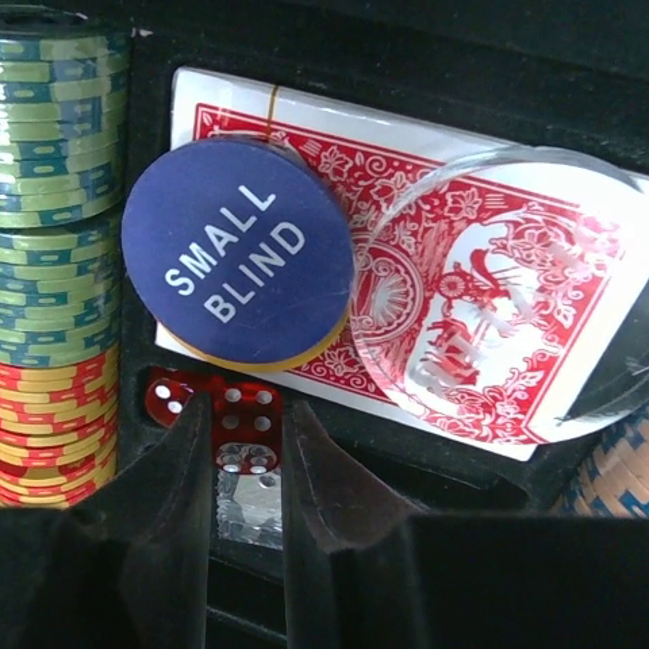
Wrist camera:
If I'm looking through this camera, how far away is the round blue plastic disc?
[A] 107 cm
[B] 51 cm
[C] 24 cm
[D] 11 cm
D
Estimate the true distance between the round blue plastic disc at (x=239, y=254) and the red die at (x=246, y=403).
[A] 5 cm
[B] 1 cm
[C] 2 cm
A
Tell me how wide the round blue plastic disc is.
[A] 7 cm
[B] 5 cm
B
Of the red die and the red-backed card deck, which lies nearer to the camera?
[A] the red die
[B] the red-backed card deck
B
